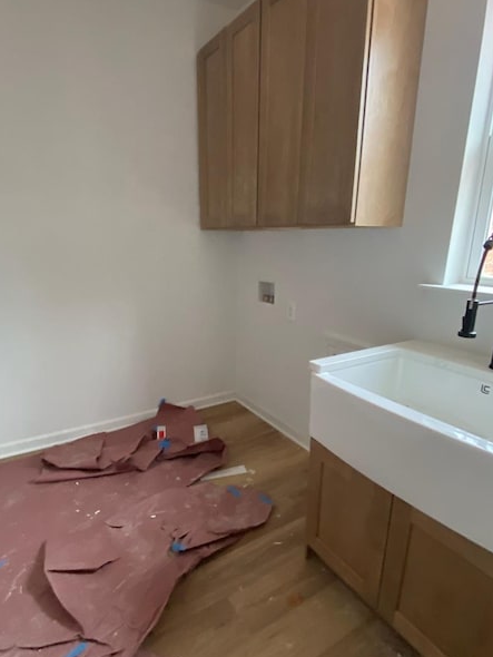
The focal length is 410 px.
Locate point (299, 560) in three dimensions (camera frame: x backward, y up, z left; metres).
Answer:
(-1.68, -0.99, -0.23)

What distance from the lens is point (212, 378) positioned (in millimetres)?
3159

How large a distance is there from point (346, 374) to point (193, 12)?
241 cm

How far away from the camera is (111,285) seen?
2630mm

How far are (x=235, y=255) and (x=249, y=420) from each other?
1212 millimetres

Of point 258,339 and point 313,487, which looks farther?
point 258,339

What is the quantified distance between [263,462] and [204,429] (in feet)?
1.47

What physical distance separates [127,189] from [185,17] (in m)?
1.07

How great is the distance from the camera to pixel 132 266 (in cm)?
268

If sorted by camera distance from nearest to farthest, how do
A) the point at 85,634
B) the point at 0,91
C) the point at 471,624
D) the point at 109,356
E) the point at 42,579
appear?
the point at 471,624 → the point at 85,634 → the point at 42,579 → the point at 0,91 → the point at 109,356

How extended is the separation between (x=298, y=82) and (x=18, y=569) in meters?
2.37

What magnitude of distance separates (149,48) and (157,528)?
2635 mm

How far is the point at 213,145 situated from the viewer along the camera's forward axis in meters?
2.61

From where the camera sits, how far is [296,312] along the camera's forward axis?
8.33 ft

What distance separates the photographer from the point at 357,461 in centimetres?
135

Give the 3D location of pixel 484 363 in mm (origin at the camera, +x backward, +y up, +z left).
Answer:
(-1489, -134, -867)

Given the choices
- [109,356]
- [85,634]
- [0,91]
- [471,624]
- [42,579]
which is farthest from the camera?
[109,356]

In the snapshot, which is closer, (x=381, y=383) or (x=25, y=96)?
(x=381, y=383)

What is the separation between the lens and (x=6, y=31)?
213 cm

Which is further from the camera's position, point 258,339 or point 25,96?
point 258,339

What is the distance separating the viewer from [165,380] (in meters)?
2.96

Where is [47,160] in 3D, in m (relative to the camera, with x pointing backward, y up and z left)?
(-2.32, 0.91, 1.10)

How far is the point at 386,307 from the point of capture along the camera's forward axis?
77.5 inches
